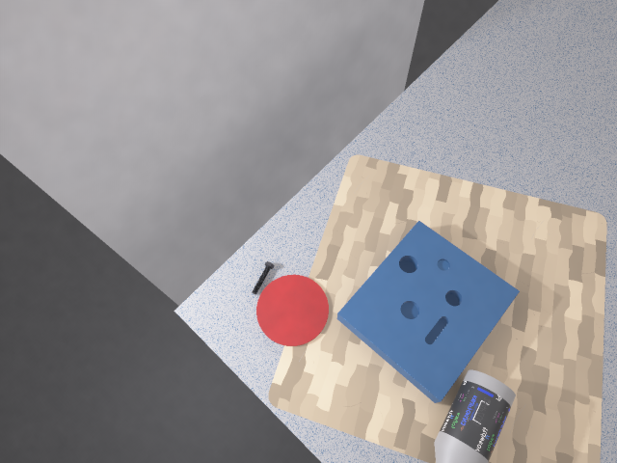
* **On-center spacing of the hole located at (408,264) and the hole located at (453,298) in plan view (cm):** 7.3
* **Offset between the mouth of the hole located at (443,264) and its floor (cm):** 0.4
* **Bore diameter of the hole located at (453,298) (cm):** 2.2
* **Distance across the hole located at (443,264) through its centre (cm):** 1.7
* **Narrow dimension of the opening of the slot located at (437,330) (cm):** 1.1
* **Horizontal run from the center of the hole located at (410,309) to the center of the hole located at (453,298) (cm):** 6.1
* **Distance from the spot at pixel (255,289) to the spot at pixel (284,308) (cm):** 4.9
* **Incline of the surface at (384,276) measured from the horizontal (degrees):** 0
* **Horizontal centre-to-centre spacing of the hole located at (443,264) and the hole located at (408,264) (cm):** 4.7
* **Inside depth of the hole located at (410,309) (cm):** 0.9
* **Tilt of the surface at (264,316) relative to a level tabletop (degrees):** 0
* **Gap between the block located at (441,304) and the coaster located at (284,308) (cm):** 1.3
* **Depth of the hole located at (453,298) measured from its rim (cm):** 1.7
